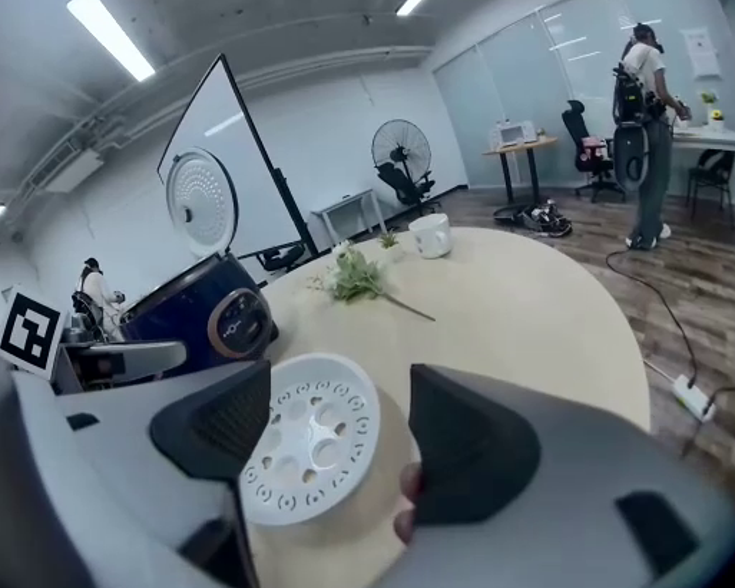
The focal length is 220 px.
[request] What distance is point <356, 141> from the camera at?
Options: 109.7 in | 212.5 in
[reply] 109.7 in
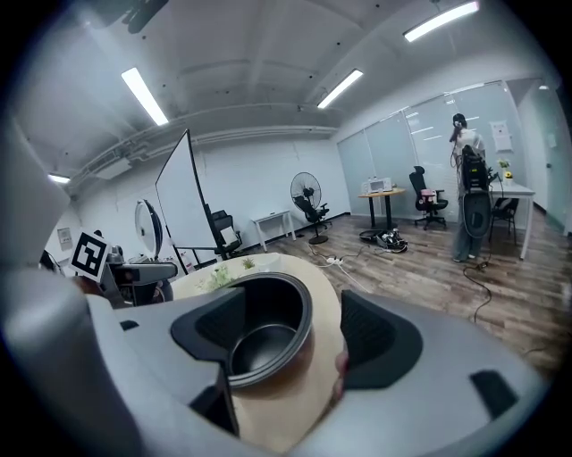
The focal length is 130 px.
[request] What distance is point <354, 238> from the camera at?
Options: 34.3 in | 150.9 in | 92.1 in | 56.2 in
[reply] 92.1 in
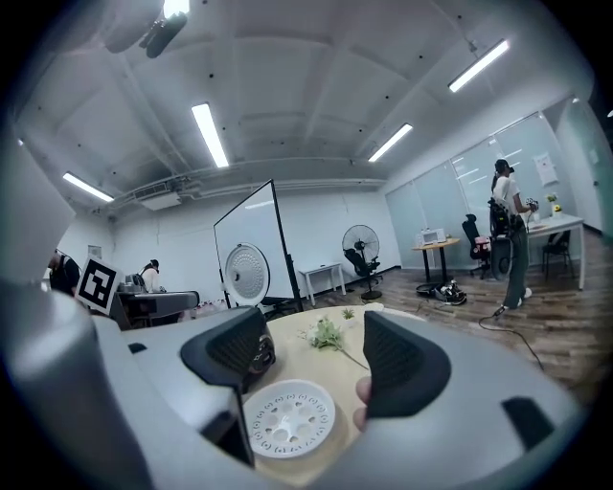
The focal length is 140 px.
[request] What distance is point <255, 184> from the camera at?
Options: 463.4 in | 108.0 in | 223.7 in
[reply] 108.0 in
